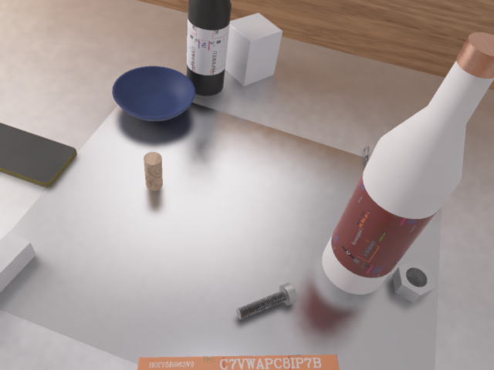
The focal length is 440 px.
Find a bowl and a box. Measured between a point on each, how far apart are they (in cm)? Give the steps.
Bowl: at (153, 92), depth ≈ 67.6 cm
Box: at (252, 48), depth ≈ 67.1 cm
Gap in the image plane ≈ 16.6 cm
Depth gap = 67.6 − 67.1 = 0.5 cm
Distance = √(gap in the image plane² + depth gap²) = √(16.6² + 0.5²) = 16.6 cm
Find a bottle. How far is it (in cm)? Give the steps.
Position in the image: (408, 176)
Edges: (383, 136), (453, 190)
Size in pixels = √((453 − 383)² + (190 − 136)²) = 88 px
Real size ≈ 7.3 cm
Depth = focal length × real size ÷ size in pixels = 440 × 7.3 ÷ 88 = 36.5 cm
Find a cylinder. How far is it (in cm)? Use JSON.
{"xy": [153, 170], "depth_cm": 53.1}
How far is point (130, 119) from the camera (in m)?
0.64
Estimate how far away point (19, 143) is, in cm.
57.1
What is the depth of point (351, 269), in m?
0.47
